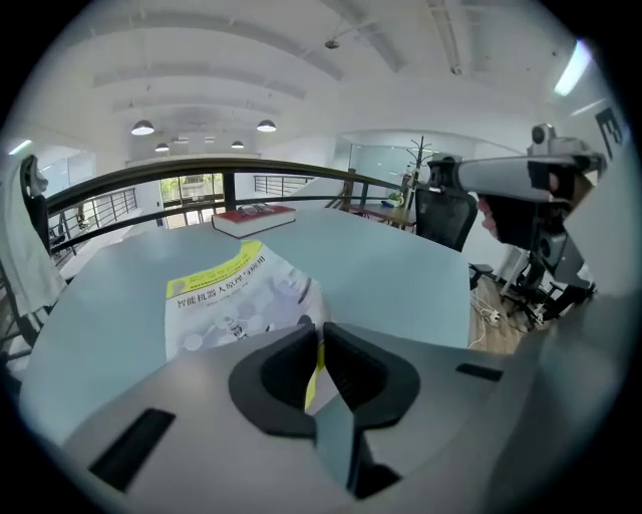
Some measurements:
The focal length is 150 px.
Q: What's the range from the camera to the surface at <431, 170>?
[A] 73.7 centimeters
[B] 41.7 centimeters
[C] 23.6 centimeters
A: A
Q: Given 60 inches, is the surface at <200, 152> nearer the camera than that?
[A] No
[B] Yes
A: A
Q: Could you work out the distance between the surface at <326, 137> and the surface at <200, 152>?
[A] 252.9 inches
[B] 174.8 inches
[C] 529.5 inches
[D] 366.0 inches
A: B
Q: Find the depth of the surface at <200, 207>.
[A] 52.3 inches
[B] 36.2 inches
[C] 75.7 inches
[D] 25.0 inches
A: D
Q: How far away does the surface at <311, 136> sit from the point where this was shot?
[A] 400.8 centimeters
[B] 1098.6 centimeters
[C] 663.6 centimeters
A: A
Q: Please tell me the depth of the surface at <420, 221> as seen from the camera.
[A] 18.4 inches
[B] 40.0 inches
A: B
